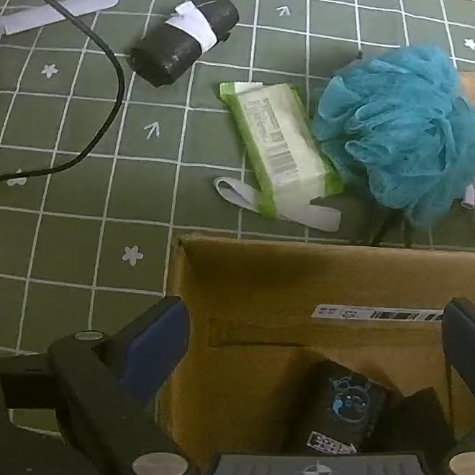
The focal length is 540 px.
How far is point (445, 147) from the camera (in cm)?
34.5
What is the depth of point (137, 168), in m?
0.380
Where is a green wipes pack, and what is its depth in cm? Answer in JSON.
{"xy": [281, 146], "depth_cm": 38.8}
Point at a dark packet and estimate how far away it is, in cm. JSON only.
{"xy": [342, 413], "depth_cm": 29.9}
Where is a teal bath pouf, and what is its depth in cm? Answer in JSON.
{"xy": [396, 130], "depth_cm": 33.7}
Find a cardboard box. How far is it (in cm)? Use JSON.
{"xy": [430, 281], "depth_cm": 22.6}
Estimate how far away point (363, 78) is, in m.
0.347
